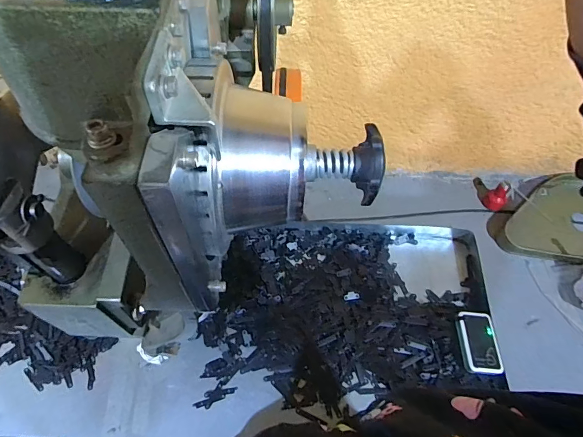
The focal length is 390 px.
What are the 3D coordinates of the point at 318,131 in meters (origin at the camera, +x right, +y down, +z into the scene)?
(0.115, -0.375, 1.695)

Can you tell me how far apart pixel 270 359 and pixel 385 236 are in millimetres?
334

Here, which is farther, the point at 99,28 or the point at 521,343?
the point at 521,343

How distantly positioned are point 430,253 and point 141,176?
27.82 inches

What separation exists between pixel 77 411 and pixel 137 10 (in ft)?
2.251

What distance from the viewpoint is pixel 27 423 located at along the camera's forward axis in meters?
0.606

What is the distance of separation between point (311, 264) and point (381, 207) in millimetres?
1191

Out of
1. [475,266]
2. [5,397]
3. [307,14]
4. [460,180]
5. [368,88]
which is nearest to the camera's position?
[5,397]

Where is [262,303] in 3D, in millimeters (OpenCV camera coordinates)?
(-54, 155, 715)

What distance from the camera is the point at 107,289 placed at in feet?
1.215

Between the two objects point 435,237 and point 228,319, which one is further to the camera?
point 435,237

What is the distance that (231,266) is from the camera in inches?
29.57

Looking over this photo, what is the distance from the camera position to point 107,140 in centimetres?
18.2

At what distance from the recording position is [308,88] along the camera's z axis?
1.489 meters

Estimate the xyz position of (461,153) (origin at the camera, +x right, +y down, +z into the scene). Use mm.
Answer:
(747, -288, 1776)

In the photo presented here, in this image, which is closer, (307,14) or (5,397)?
(5,397)

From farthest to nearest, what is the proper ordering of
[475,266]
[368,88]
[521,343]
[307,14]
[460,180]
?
[460,180]
[521,343]
[368,88]
[307,14]
[475,266]

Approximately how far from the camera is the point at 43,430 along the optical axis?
1.983 ft

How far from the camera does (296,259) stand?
2.547 ft

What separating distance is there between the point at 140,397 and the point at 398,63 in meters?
1.290

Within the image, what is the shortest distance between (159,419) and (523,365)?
5.078ft

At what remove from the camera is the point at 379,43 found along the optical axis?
1.334 m

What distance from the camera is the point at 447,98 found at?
156.8 cm
